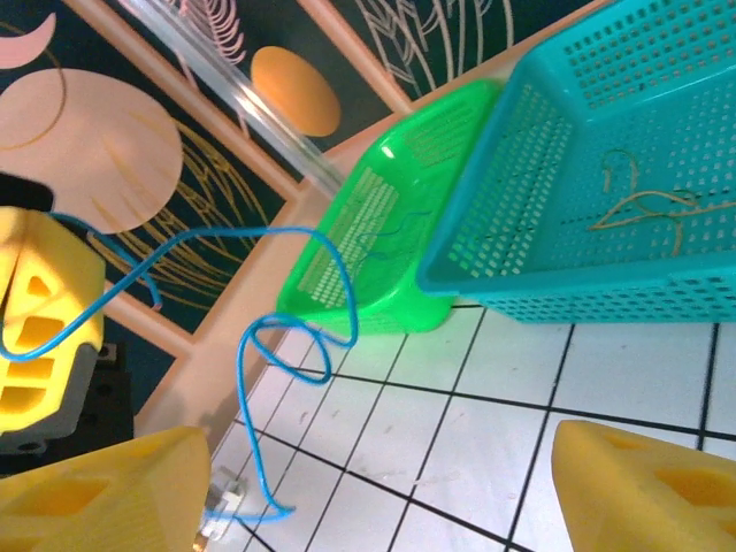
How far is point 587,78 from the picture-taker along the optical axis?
0.499 metres

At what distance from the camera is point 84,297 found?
0.128 m

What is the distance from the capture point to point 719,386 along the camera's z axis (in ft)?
0.907

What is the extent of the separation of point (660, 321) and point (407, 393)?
0.789ft

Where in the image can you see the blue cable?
(244, 397)

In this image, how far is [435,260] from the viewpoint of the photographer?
1.292 feet

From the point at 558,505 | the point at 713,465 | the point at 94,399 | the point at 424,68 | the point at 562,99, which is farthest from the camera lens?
the point at 424,68

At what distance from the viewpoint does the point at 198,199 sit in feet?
2.566

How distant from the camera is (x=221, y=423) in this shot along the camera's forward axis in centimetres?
77.2

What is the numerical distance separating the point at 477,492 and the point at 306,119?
0.693 m

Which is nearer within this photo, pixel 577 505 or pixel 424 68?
pixel 577 505

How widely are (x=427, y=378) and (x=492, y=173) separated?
0.712 feet

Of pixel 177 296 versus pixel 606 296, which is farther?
pixel 177 296

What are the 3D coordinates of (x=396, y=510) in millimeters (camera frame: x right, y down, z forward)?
(25, 197, 389)

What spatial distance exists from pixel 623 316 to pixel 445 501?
0.648 ft

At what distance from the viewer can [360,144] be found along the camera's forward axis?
2.692 ft

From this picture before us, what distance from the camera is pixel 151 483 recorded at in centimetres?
7.3

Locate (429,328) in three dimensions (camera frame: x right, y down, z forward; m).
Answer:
(0.067, 0.052, 0.496)
